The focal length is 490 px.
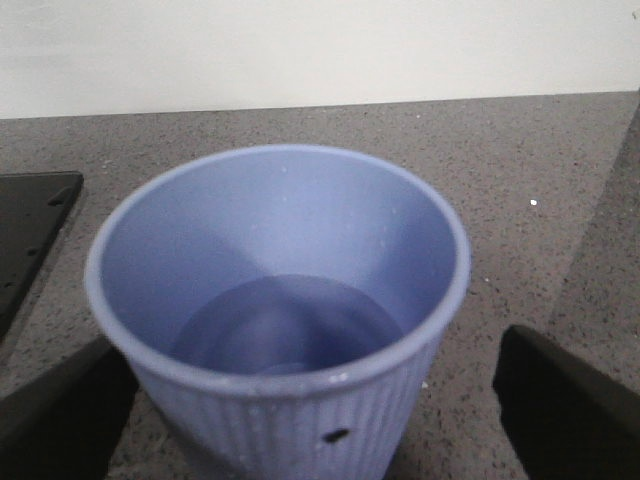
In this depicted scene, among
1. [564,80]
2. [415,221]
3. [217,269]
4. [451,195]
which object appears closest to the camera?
[415,221]

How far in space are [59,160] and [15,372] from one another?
0.617ft

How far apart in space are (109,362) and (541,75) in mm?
460

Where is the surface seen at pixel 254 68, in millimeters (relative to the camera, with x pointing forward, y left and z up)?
(409, 58, 134)

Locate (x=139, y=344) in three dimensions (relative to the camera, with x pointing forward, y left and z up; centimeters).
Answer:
(8.6, 3.2, -2.0)

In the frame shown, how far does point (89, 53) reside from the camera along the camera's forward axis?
38.4 cm

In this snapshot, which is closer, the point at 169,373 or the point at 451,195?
the point at 169,373

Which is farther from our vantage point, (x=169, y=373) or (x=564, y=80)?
(x=564, y=80)

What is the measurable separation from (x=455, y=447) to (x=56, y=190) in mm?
269

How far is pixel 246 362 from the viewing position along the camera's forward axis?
0.152 m

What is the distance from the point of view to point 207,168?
5.42 inches

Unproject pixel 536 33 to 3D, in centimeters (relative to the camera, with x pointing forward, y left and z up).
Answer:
(42.5, -18.3, 16.9)

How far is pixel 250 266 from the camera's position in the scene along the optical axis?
15.9 centimetres

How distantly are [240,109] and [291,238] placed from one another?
28.8 cm

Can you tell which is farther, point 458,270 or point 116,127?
point 116,127

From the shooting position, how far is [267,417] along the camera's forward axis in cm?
8.4

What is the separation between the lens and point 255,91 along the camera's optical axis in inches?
16.60

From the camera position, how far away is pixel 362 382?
82 millimetres

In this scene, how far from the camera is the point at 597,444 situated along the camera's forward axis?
0.076m

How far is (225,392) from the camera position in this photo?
80 mm

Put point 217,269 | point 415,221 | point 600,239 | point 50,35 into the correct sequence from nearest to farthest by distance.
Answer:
point 415,221
point 217,269
point 600,239
point 50,35

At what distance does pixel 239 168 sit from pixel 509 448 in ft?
0.460

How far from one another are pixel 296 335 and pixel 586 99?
0.397 meters
